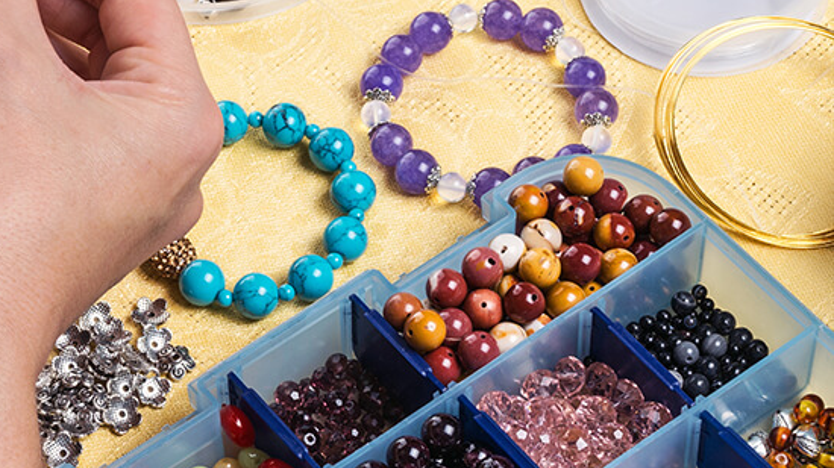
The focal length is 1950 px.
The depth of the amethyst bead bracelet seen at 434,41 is 0.526 meters.
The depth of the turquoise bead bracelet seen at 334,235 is 0.492 meters.
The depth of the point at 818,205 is 0.496 meters.
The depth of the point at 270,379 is 0.471 meters.
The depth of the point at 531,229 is 0.478 meters.
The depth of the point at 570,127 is 0.516 meters.
